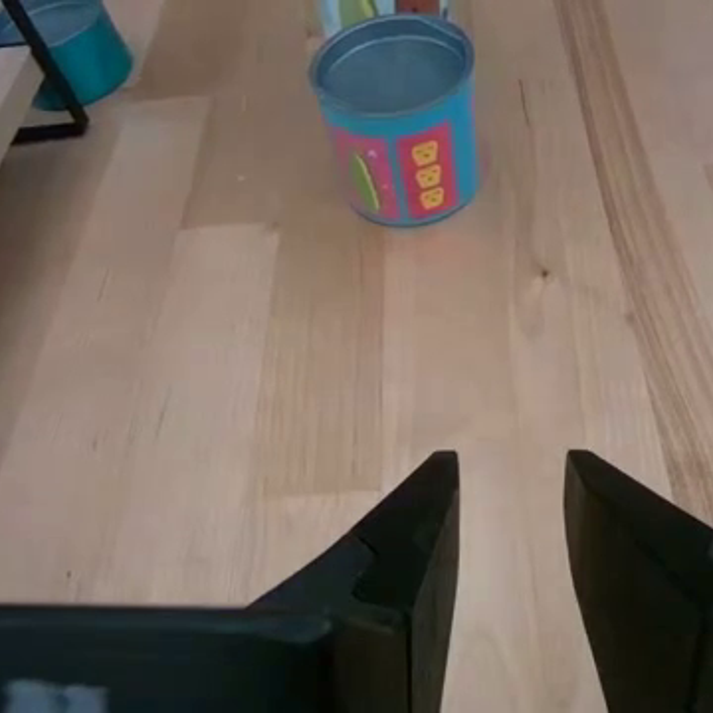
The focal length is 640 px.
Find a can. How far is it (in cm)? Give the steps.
Position in the image: (393, 68)
Endpoints: (332, 142), (472, 98)
Apparent size = sqrt((472 - 332)^2 + (142 - 98)^2) = 147 px
True size: about 5.6 cm
Depth = focal length * true size / apparent size = 640 * 5.6 / 147 = 24.4 cm
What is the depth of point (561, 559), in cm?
20.2
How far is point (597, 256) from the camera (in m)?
0.261
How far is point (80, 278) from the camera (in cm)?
27.8
